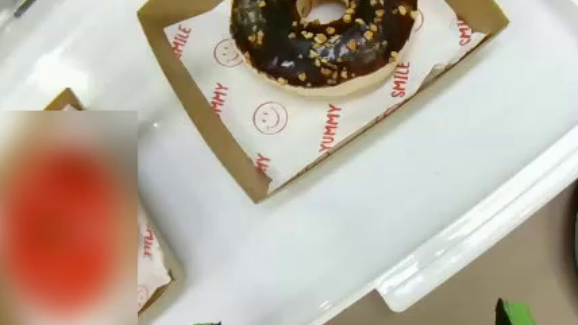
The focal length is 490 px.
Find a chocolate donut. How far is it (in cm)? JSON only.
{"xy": [338, 57], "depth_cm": 21.3}
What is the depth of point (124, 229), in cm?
24.5
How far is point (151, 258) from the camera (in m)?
0.25
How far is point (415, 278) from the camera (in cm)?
21.4
